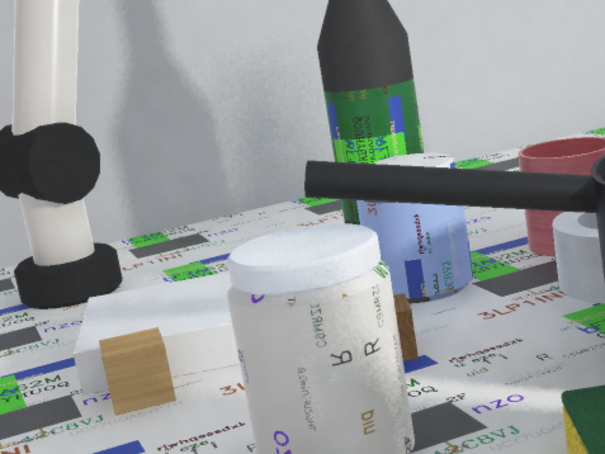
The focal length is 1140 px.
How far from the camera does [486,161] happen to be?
51.73 inches

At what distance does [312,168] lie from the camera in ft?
2.19

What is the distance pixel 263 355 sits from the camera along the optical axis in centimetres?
56.2

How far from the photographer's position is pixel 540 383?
66.5cm

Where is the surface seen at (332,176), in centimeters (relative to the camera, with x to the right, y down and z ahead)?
(1.8, -2.9, 66.5)

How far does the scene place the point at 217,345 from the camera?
77.9 cm

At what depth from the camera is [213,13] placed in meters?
1.21

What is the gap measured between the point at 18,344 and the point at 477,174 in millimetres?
434

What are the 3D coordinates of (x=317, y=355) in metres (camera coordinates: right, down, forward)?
(0.007, 0.062, 0.552)

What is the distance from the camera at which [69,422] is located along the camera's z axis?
73.3cm

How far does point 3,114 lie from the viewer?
1160mm

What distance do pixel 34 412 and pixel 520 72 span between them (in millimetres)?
792

